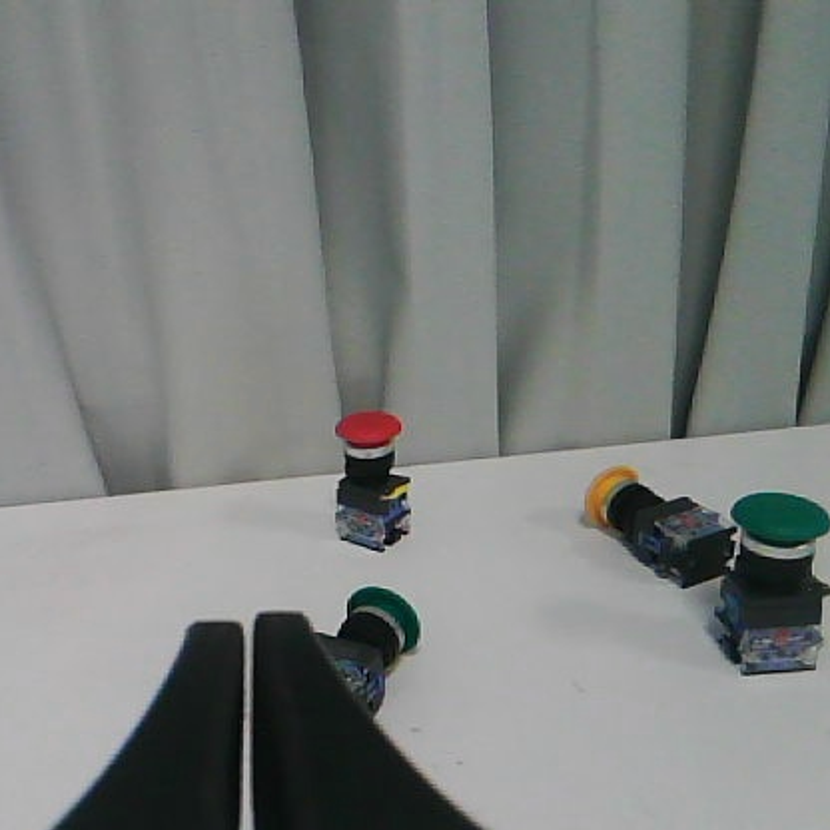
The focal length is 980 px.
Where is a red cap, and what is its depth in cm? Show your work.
Pixel: (366, 429)
Opposite edges: (336, 429), (402, 429)
Size in the image = 402 − 336 = 66 px
Real size ≈ 3.8 cm
Distance = focal length × real size ÷ size in the image = 980 × 3.8 ÷ 66 = 56.4 cm
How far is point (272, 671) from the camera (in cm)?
10.0
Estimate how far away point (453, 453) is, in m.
0.687
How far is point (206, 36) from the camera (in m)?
0.556
